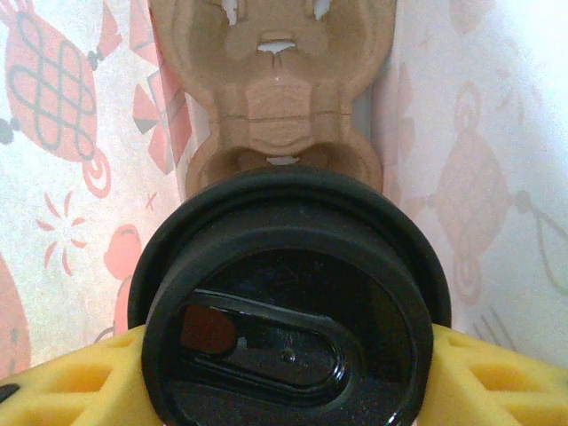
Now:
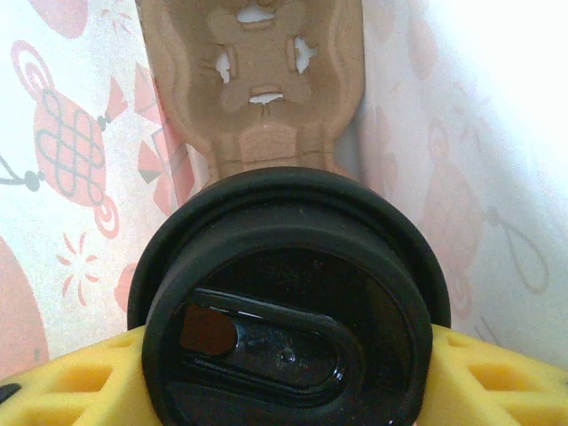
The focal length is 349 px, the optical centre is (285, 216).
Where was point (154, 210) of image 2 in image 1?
[149, 165]
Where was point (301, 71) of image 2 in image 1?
[318, 17]
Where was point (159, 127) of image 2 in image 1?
[156, 69]
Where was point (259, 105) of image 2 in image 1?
[269, 54]
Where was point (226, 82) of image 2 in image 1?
[232, 23]
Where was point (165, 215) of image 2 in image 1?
[161, 171]
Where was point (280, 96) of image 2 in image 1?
[293, 45]
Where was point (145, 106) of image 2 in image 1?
[140, 43]
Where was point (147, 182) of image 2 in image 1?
[143, 132]
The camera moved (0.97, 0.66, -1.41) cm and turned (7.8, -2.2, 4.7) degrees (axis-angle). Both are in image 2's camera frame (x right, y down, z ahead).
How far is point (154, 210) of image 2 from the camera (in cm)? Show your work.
Match in image 1: (149, 165)
Lens distortion: small
Corrected for the turn = (149, 165) rotated by (-7.8, 2.2, -4.7) degrees = (164, 224)
Shift in y = 224 - 210 = 14 px
Pixels from centre = 224 - 216 = 8 px
Depth = (focal length * move down - pixels from centre * move ahead) / shift = (349 * 0.66 - 8 * (-1.41)) / 14 = (230.34 - (-11.28)) / 14 = 241.62 / 14 = 17.3 cm
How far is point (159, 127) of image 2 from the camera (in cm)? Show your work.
Match in image 1: (156, 69)
Lens distortion: small
Corrected for the turn = (156, 69) rotated by (-7.8, 2.2, -4.7) degrees = (167, 133)
Shift in x = 167 - 159 = 8 px, too small to triangulate
Depth by eye ≈ 18.8 cm
